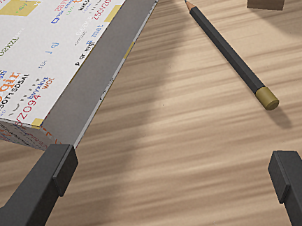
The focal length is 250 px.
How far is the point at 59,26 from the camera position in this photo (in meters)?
0.16

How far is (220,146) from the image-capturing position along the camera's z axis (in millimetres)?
127

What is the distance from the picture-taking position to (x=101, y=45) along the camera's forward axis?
152 millimetres

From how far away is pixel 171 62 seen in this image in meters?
0.17

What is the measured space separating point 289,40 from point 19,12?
0.18 meters

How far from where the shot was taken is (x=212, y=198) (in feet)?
0.37

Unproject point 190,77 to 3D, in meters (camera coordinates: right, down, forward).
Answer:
(0.025, -0.022, 0.156)

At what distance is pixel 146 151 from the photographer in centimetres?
13.5

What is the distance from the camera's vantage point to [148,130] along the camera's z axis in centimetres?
14.2

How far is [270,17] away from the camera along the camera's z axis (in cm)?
17.1

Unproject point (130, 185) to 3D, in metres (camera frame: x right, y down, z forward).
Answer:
(-0.009, 0.035, 0.127)

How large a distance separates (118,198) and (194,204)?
0.04 m
